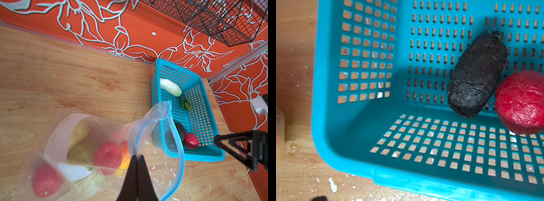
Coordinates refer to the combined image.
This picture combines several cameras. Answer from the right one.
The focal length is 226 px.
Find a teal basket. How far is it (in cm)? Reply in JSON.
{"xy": [440, 189], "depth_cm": 17.6}
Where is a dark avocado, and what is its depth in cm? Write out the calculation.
Position in the image: (476, 74)
Edges: (453, 111), (501, 38)
Size in the image = √((501 − 453)² + (111 − 38)²) = 87 px
Real size ≈ 8.7 cm
Depth = focal length × real size ÷ size in the image = 226 × 8.7 ÷ 87 = 22.6 cm
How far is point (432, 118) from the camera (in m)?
0.269
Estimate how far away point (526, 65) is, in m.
0.259
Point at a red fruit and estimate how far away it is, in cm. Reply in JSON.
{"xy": [527, 103], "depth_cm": 20.8}
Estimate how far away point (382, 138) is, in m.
0.226
